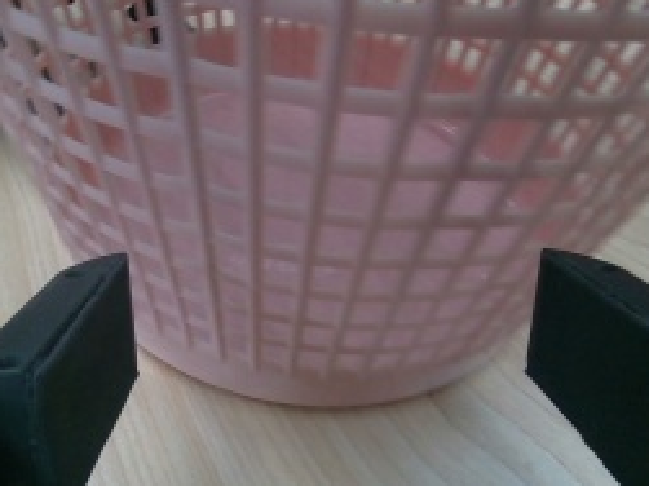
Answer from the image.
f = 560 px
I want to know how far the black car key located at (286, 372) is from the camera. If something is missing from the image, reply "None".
None

Which is at less depth: point (386, 476) or point (414, 89)?
point (414, 89)

Is the basket wall located at (319, 164) nearer the camera than point (409, 360) is? Yes or no? If something is missing from the image, reply "None".
yes

